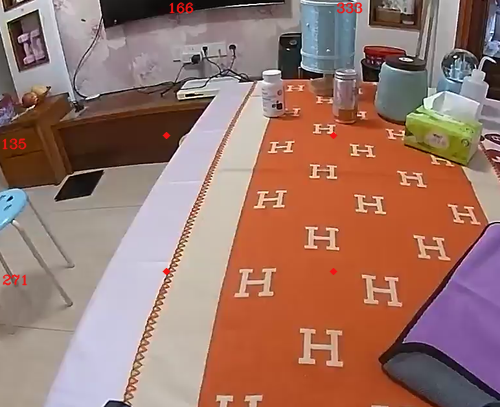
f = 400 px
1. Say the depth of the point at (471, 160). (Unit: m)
Its depth is about 0.68 m.
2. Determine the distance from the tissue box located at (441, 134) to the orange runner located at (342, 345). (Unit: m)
Close to 0.47 m.
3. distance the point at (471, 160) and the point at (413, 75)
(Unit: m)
Looks like 0.21 m.
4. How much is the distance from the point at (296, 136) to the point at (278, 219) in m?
The distance is about 0.27 m.
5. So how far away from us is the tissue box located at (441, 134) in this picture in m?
0.66 m from the camera.
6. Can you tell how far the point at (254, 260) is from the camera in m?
The point at (254, 260) sits about 0.50 m away.
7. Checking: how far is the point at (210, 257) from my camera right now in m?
Its depth is about 0.51 m.
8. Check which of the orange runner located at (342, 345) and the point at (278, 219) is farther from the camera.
The point at (278, 219) is deeper.
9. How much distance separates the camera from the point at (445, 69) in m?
Around 0.88 m.
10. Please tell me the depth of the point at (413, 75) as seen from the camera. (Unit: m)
0.75 m or so.
